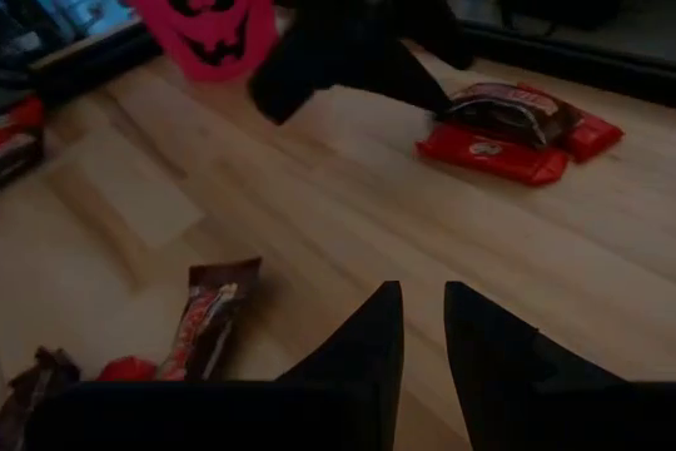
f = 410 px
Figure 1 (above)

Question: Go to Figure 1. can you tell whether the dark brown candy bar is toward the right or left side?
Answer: right

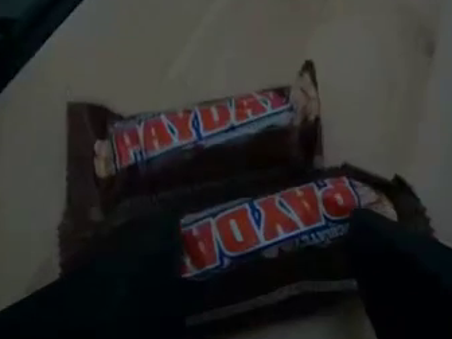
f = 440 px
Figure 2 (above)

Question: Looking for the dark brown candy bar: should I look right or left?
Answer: left

